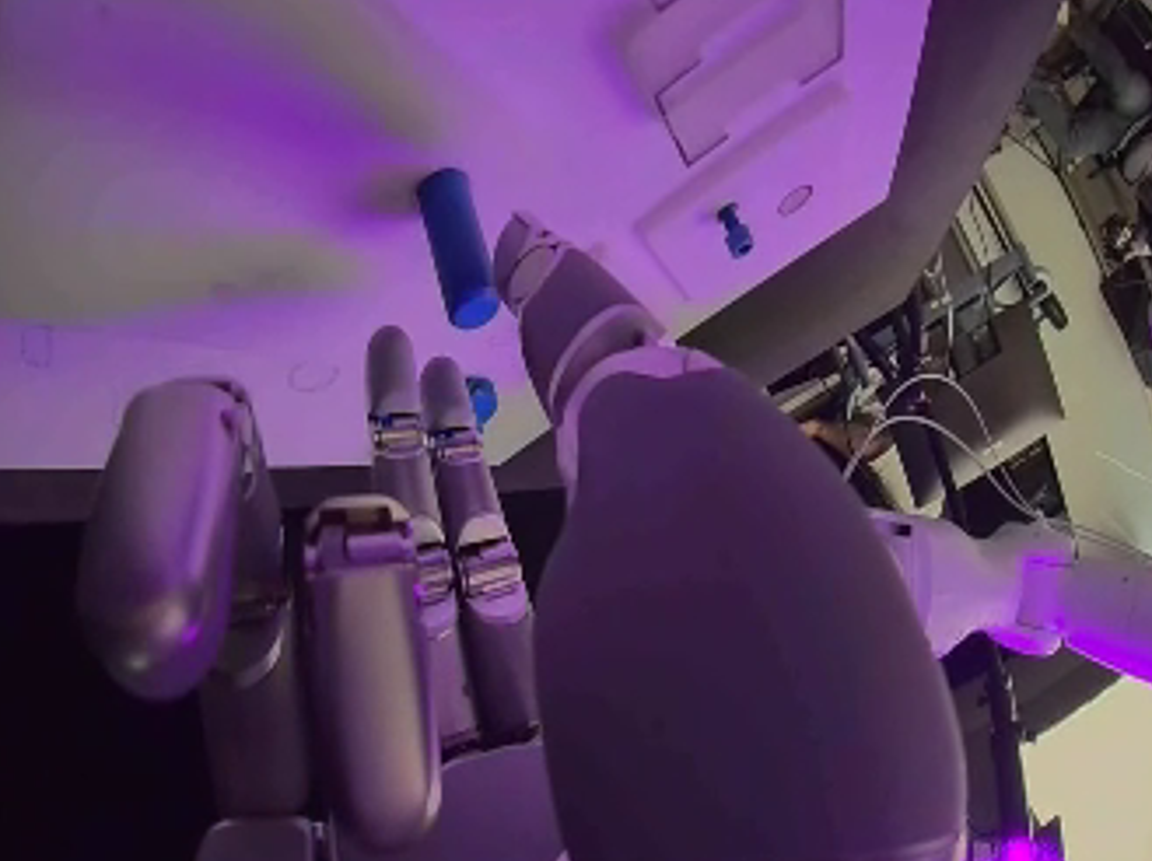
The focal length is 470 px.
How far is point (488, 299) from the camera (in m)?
0.120
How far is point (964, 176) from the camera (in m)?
0.300
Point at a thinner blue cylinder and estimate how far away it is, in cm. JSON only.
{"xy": [442, 201], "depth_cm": 12.6}
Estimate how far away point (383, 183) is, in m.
0.130
